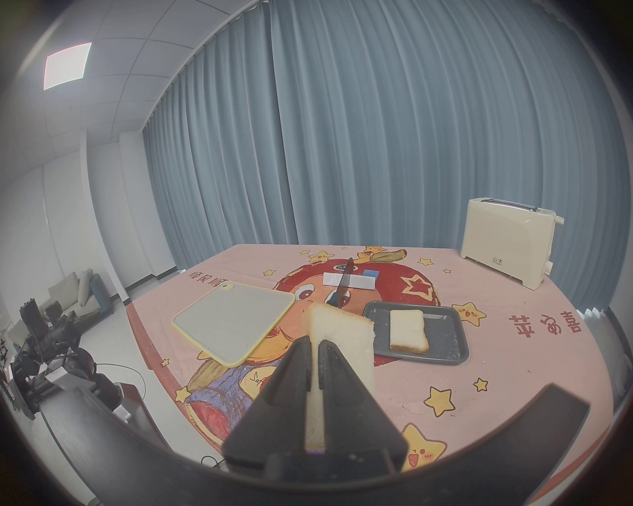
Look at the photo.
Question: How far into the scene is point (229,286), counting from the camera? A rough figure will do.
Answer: 17in

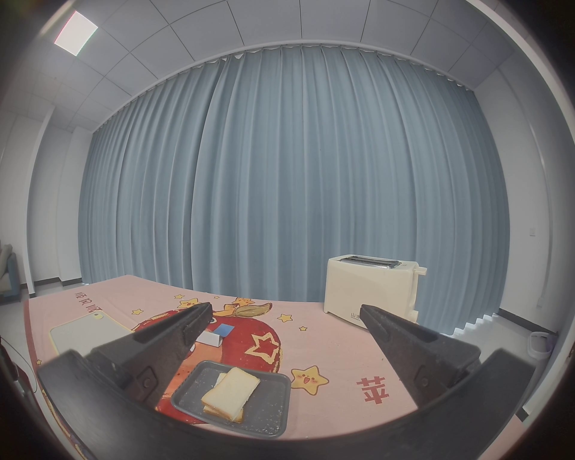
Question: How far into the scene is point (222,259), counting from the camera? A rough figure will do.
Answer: 40in

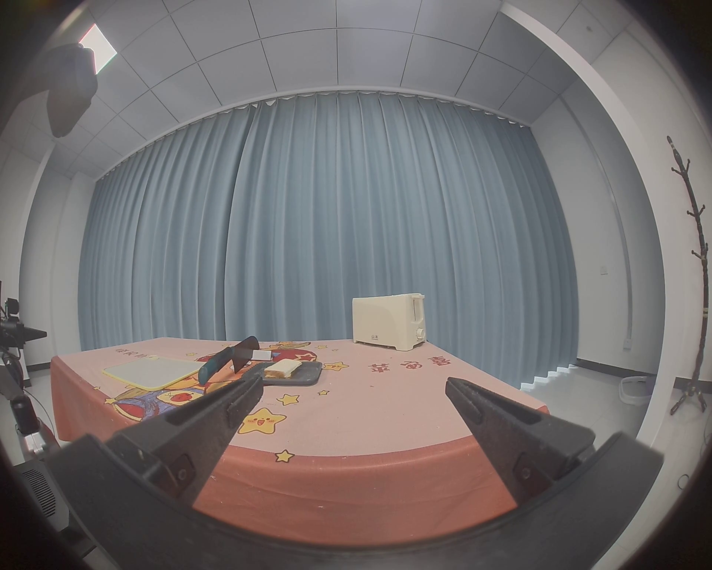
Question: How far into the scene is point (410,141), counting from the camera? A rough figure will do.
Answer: 51in

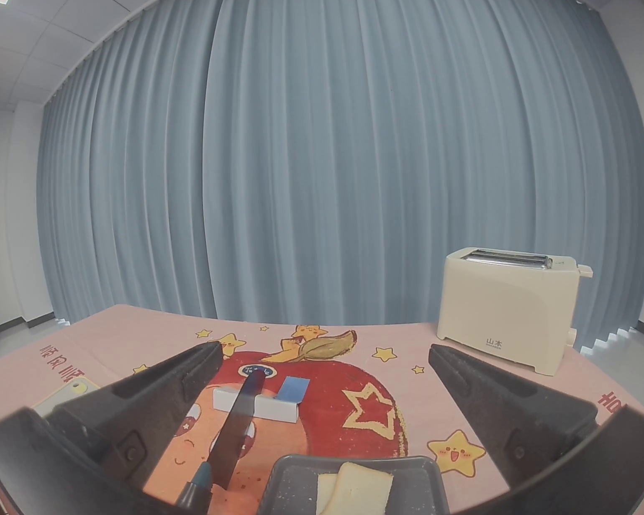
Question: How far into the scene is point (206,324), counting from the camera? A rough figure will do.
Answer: 19in

